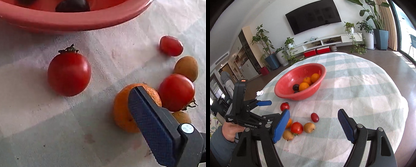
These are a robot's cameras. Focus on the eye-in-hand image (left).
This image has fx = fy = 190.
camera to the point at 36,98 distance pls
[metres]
0.138m.

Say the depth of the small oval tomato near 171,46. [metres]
That's 0.183m.

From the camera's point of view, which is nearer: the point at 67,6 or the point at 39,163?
The point at 39,163, it seems.

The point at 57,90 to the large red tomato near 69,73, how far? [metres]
My estimate is 0.017m.

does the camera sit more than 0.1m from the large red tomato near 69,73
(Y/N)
Y

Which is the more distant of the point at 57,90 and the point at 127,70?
The point at 127,70 is the farther one.

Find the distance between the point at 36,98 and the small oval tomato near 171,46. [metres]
Best guess: 0.136m.

